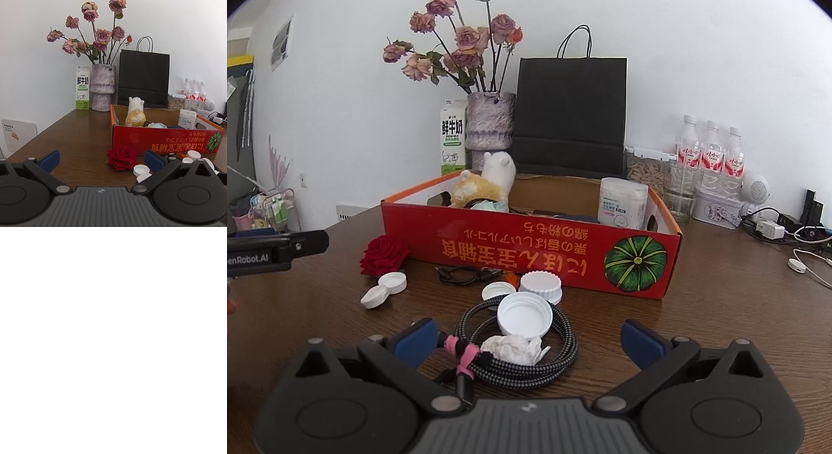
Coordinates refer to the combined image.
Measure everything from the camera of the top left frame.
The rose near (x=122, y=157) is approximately 5 centimetres in width.
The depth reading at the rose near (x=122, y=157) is 23 centimetres.
